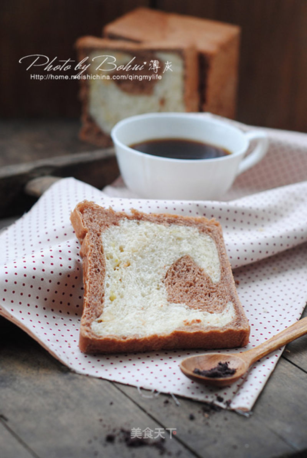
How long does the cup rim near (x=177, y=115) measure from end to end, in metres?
0.110 metres

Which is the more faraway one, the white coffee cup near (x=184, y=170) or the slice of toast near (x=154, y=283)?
the white coffee cup

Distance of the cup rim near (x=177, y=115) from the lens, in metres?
0.668 metres

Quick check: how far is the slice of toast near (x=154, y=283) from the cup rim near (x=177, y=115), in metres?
0.203 metres

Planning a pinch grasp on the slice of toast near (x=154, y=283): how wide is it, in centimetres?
9.7 centimetres

